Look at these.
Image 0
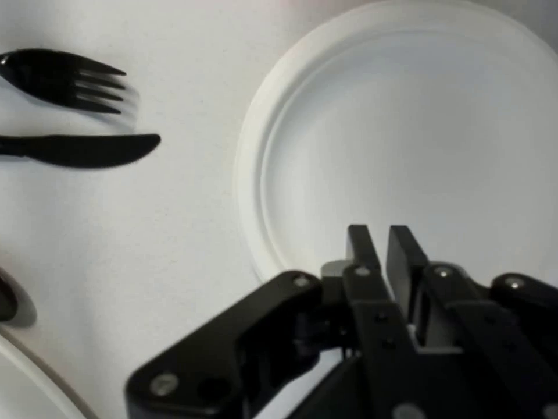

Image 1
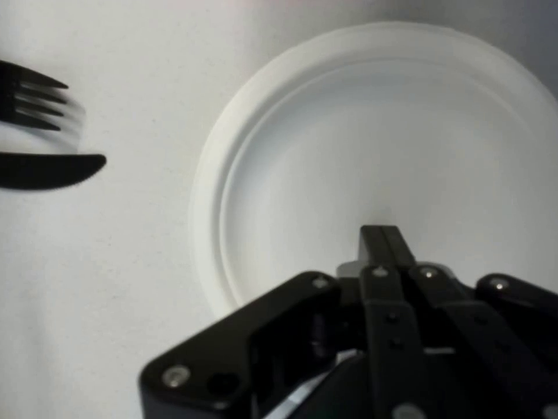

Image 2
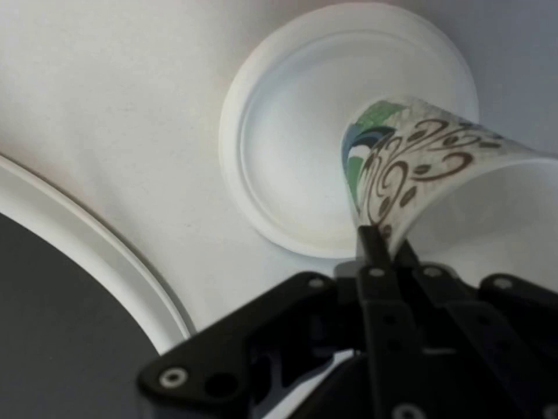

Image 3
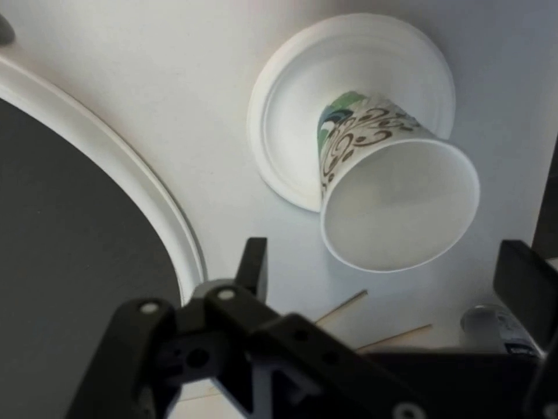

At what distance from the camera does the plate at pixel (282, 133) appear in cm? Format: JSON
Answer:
{"answer_cm": 31.7}
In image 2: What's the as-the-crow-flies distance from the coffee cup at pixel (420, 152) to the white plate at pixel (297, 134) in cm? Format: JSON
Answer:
{"answer_cm": 10.3}
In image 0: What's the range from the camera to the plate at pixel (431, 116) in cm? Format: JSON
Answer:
{"answer_cm": 18.0}
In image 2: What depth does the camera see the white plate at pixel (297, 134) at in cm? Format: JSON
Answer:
{"answer_cm": 25.0}
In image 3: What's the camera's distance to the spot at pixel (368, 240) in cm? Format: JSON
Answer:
{"answer_cm": 23.2}
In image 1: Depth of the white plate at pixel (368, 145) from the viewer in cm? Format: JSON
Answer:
{"answer_cm": 16.7}
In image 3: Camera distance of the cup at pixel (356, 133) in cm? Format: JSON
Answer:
{"answer_cm": 22.9}
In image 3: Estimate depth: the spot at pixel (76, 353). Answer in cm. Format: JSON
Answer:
{"answer_cm": 41.0}
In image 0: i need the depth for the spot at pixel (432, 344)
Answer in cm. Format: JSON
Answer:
{"answer_cm": 12.2}
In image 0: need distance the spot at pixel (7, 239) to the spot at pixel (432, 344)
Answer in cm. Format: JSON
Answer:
{"answer_cm": 20.6}
